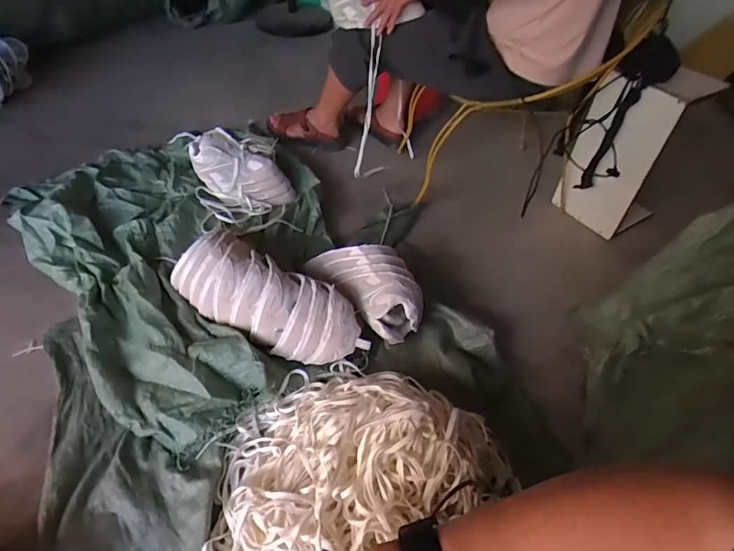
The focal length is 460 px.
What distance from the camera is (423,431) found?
2.346 feet

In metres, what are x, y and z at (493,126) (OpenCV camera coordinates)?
(0.425, -0.497, 1.548)

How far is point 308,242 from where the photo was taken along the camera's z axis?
1.162m

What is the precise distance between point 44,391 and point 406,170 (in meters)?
1.214

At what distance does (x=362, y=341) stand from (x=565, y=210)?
2.927 feet

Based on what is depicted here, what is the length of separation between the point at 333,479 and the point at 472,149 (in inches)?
48.27

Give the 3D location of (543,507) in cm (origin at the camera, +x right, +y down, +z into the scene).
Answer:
(9.8, 12.8, 25.6)

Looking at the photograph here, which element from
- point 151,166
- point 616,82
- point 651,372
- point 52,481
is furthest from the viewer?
point 151,166

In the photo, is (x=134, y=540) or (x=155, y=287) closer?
(x=134, y=540)

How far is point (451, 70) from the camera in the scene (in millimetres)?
1153

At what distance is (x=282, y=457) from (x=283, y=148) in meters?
0.994

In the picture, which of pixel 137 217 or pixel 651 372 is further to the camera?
pixel 137 217

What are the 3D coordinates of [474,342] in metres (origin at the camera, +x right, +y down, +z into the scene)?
(0.235, 0.146, 1.013)

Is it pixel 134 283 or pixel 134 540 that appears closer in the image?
pixel 134 540

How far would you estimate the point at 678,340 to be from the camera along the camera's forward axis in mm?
606

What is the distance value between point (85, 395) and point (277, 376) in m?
0.358

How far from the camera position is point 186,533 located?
0.714 metres

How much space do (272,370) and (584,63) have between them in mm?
1004

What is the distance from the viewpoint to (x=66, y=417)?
2.728 ft

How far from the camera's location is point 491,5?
1.101 metres

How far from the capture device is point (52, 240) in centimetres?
111.0

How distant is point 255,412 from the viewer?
2.809 ft

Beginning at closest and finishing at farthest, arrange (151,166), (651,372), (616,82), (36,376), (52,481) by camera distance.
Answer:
(651,372)
(52,481)
(36,376)
(616,82)
(151,166)
